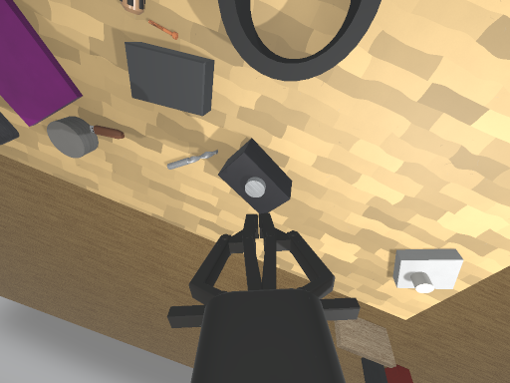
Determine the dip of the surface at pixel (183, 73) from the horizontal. 0°
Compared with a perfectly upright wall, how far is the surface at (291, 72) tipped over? 90°
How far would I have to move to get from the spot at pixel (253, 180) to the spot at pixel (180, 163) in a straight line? 4.0 inches
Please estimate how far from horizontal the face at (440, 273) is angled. 0°
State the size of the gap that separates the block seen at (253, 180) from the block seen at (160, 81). 1.9 inches
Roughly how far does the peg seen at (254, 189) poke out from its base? 0.3 inches
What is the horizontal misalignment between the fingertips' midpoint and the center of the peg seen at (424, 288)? 9.2 inches
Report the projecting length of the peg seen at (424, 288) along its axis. 0.7 inches
